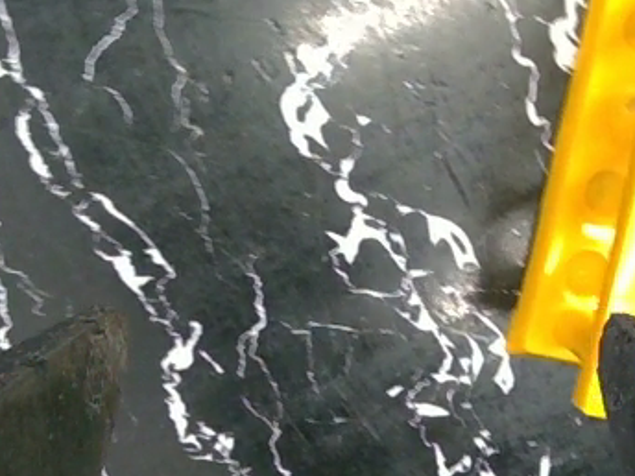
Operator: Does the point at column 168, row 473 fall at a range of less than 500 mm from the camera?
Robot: yep
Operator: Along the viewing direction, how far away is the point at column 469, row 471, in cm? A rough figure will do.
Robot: 32 cm
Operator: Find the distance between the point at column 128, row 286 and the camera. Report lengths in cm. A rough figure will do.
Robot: 32 cm
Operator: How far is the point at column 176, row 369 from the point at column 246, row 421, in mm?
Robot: 35 mm
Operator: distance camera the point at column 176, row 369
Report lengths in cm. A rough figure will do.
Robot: 32 cm
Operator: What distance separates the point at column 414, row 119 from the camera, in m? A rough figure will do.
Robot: 0.31 m
